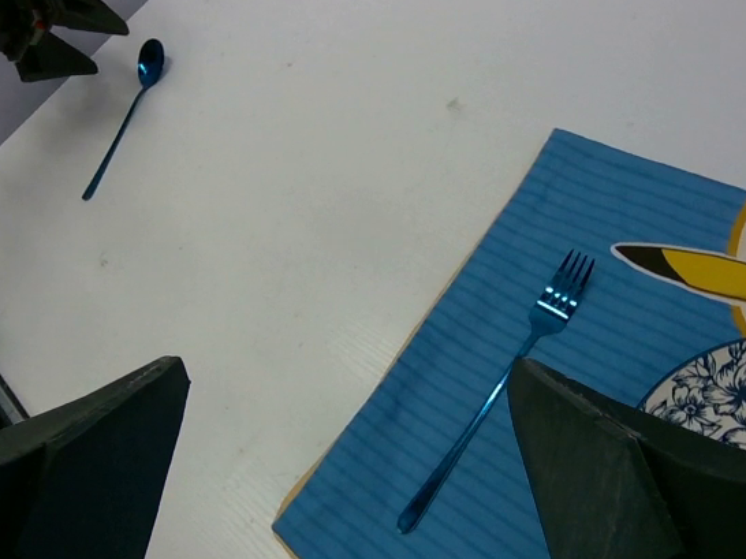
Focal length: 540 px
Suppose you trimmed away the right half of the picture. Would most of the blue floral plate at (730, 383) remain?
no
If the blue floral plate at (730, 383) were nudged away from the picture's centre line, which way would it travel, right or left?
right
To move the fork at (556, 305) farther from the frame's centre, would a left or right pan of the camera help?
left
Would shoving the fork at (556, 305) rightward bring it closer to the middle of the picture?
no
